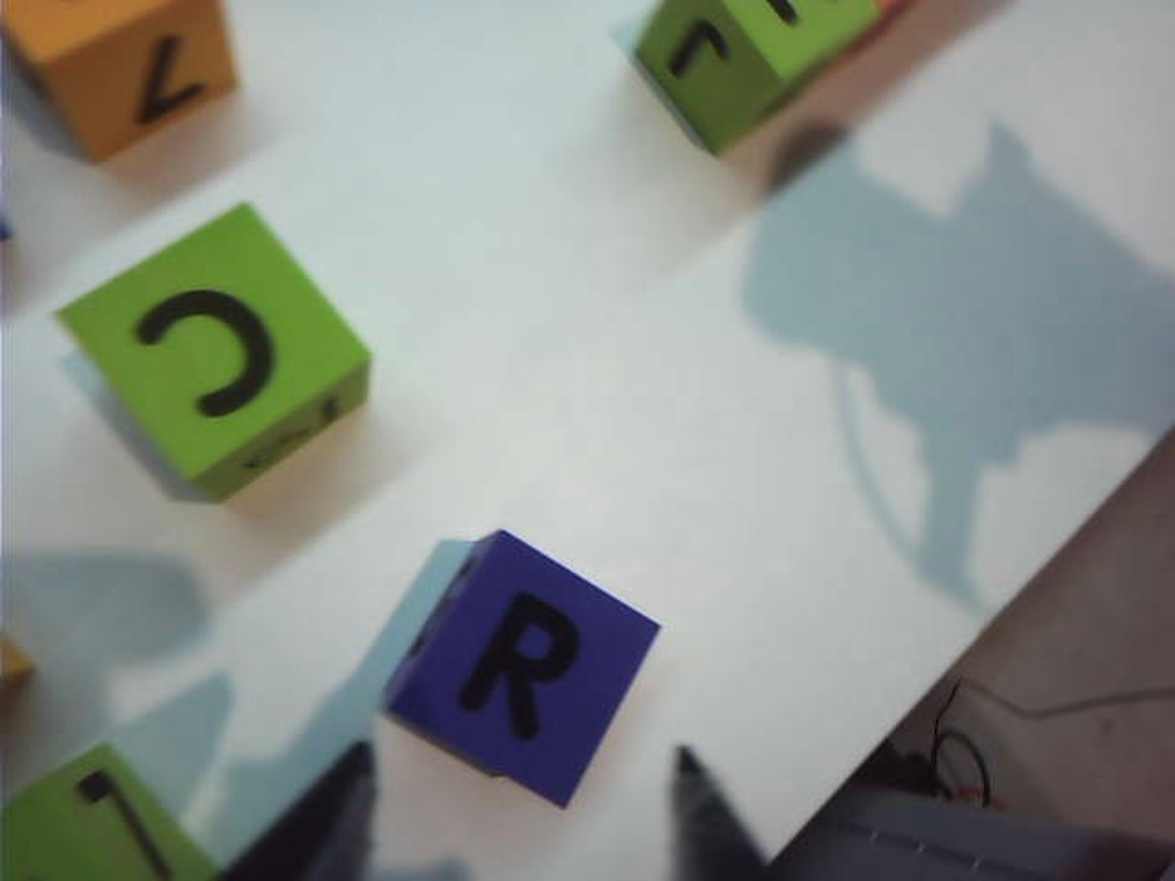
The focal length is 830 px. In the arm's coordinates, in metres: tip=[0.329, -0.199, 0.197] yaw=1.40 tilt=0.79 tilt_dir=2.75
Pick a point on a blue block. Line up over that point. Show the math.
Blue block: pixel (520, 669)
Where the gripper would land: (459, 716)
Gap right in the image: about 0.013 m
Gap up in the image: about 0.011 m
Image right, in the arm's axes = (cos(yaw), sin(yaw)) = (cos(1.40), sin(1.40)) = (0.170, 0.985)
Image up, in the arm's axes = (-sin(yaw), cos(yaw)) = (-0.985, 0.170)
Move = gap right * image right + gap up * image up = 0.013 * (0.170, 0.985) + 0.011 * (-0.985, 0.170) = (-0.009, 0.015) m
Goal = tip + move = (0.329, -0.199) + (-0.009, 0.015) = (0.320, -0.184) m
Length of the move = sqrt((-0.009)^2 + 0.015^2) = 0.017 m
Already lined up (within 0.02 m)? 0.017 < 0.02, so yes
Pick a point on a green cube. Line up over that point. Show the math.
Green cube: pixel (87, 821)
Where the gripper would land: (459, 716)
Gap right in the image: about -0.078 m
Gap up in the image: about -0.024 m
Image right, in the arm's axes = (cos(yaw), sin(yaw)) = (cos(1.40), sin(1.40)) = (0.170, 0.985)
Image up, in the arm's axes = (-sin(yaw), cos(yaw)) = (-0.985, 0.170)
Move = gap right * image right + gap up * image up = -0.078 * (0.170, 0.985) + (-0.024) * (-0.985, 0.170) = (0.010, -0.081) m
Goal = tip + move = (0.329, -0.199) + (0.010, -0.081) = (0.339, -0.280) m
Length of the move = sqrt(0.010^2 + (-0.081)^2) = 0.082 m
Already lined up (within 0.02 m)? 0.082 >= 0.02, so no
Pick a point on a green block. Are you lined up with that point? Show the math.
Green block: pixel (213, 338)
Where the gripper would land: (459, 716)
Gap right in the image: about -0.064 m
Gap up in the image: about 0.085 m
Image right, in the arm's axes = (cos(yaw), sin(yaw)) = (cos(1.40), sin(1.40)) = (0.170, 0.985)
Image up, in the arm's axes = (-sin(yaw), cos(yaw)) = (-0.985, 0.170)
Move = gap right * image right + gap up * image up = -0.064 * (0.170, 0.985) + 0.085 * (-0.985, 0.170) = (-0.095, -0.049) m
Goal = tip + move = (0.329, -0.199) + (-0.095, -0.049) = (0.234, -0.248) m
Length of the move = sqrt((-0.095)^2 + (-0.049)^2) = 0.107 m
Lined up (within 0.02 m)? 0.107 >= 0.02, so no
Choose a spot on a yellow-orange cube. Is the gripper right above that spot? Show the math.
Yellow-orange cube: pixel (120, 65)
Where the gripper would land: (459, 716)
Gap right in the image: about -0.100 m
Gap up in the image: about 0.161 m
Image right, in the arm's axes = (cos(yaw), sin(yaw)) = (cos(1.40), sin(1.40)) = (0.170, 0.985)
Image up, in the arm's axes = (-sin(yaw), cos(yaw)) = (-0.985, 0.170)
Move = gap right * image right + gap up * image up = -0.100 * (0.170, 0.985) + 0.161 * (-0.985, 0.170) = (-0.176, -0.071) m
Goal = tip + move = (0.329, -0.199) + (-0.176, -0.071) = (0.153, -0.270) m
Length of the move = sqrt((-0.176)^2 + (-0.071)^2) = 0.190 m
Lined up (within 0.02 m)? 0.190 >= 0.02, so no
